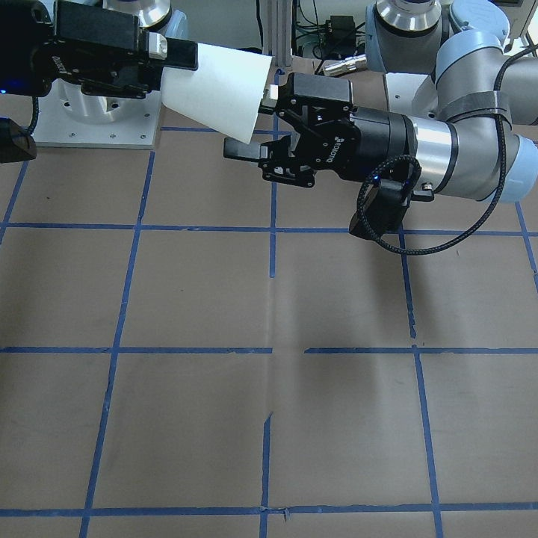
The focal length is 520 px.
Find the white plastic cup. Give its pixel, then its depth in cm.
(225, 91), 43.9 cm
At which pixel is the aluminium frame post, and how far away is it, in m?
(276, 13), 1.085 m
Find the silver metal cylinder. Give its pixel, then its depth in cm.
(350, 64), 117.7 cm
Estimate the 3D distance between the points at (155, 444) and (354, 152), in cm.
53.2
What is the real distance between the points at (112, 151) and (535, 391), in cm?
89.9
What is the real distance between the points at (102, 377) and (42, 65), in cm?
53.2
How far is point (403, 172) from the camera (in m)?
0.531
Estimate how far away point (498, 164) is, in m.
0.536
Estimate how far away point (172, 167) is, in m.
1.033
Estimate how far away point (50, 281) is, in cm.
89.9
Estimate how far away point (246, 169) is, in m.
1.034
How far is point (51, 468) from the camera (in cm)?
74.8
